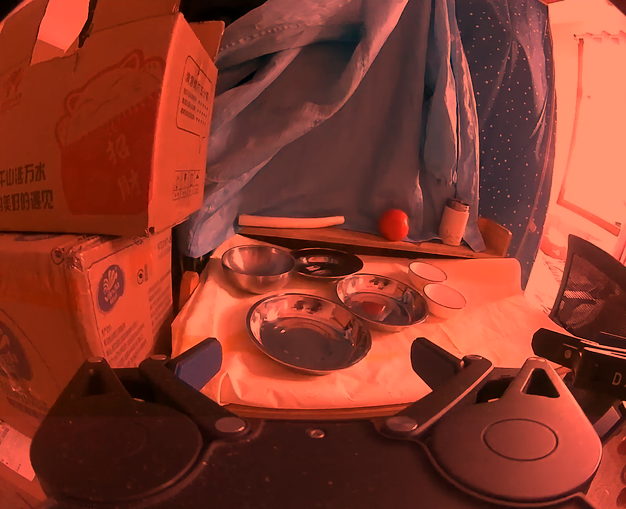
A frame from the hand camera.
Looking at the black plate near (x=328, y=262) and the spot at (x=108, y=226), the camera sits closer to the spot at (x=108, y=226).
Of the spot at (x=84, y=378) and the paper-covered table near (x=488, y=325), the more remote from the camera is the paper-covered table near (x=488, y=325).
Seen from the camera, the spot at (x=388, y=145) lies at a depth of 62 centimetres.
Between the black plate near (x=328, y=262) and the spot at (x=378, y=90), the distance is 41 centimetres.
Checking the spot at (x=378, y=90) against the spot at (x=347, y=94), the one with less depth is the spot at (x=347, y=94).
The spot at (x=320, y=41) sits 41 centimetres from the camera.
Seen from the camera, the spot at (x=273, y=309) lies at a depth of 46 centimetres.
